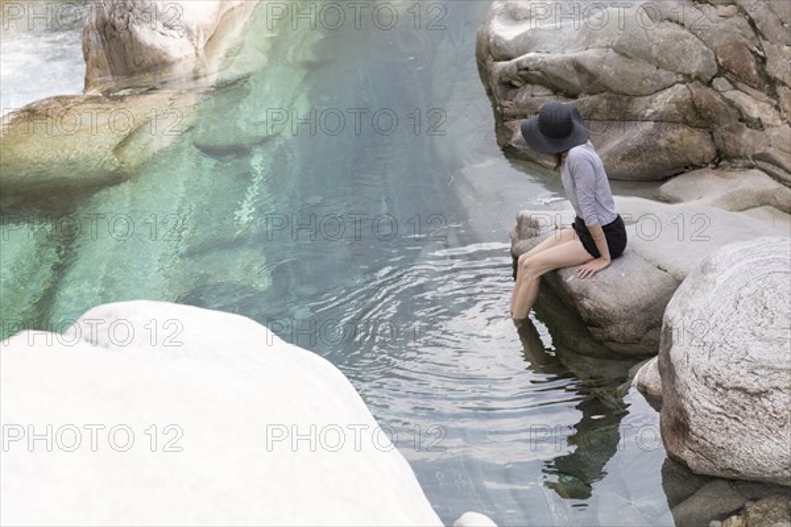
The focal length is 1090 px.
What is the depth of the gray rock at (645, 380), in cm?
541.0
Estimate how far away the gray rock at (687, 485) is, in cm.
485.9
